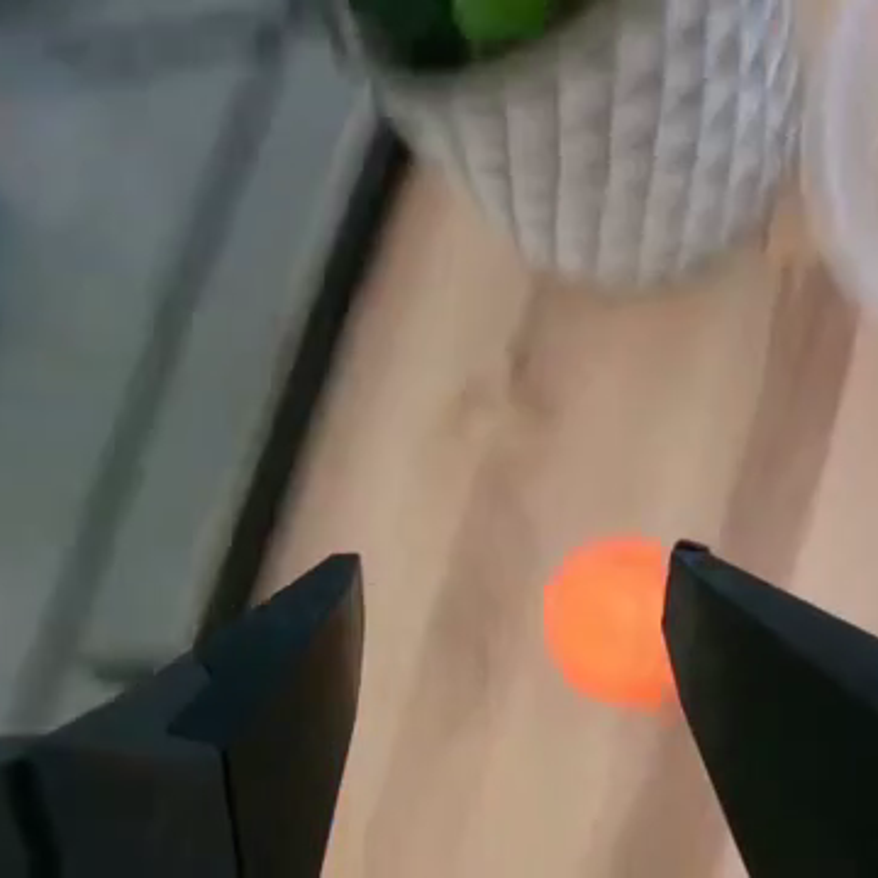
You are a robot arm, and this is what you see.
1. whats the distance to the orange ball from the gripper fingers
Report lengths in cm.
14.9cm
